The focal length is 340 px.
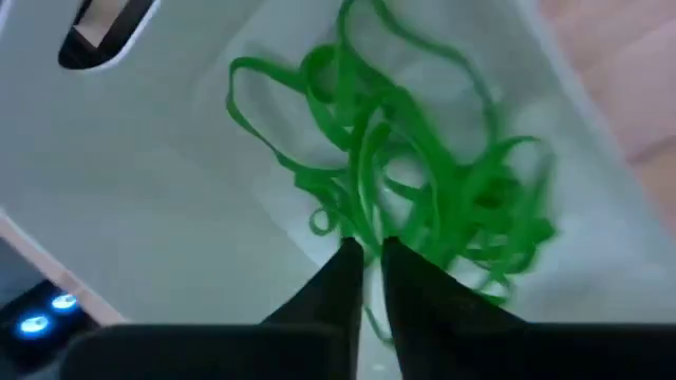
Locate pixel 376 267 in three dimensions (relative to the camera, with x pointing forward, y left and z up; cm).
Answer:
(16.2, -1.7, -3.5)

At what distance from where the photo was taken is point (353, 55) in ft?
0.417

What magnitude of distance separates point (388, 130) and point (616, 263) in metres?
0.113

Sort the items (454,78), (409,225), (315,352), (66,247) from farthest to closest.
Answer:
1. (409,225)
2. (454,78)
3. (66,247)
4. (315,352)

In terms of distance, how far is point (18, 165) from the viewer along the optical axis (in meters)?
0.094

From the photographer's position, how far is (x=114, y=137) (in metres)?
0.122

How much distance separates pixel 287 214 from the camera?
6.60 inches

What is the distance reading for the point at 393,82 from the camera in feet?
0.424

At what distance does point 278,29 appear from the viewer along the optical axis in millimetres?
130

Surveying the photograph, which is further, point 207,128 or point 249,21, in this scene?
point 207,128

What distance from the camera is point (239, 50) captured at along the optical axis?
13.6cm

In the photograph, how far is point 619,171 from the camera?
129 mm

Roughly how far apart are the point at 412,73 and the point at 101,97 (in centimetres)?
10.5

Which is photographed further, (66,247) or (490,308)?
(66,247)

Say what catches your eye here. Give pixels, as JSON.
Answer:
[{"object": "green strand", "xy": [363, 242]}]

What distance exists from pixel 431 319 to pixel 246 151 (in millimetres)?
119

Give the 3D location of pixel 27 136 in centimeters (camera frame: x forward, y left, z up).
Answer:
(9.3, 8.6, 1.6)

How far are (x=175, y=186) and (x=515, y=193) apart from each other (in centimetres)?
13.8
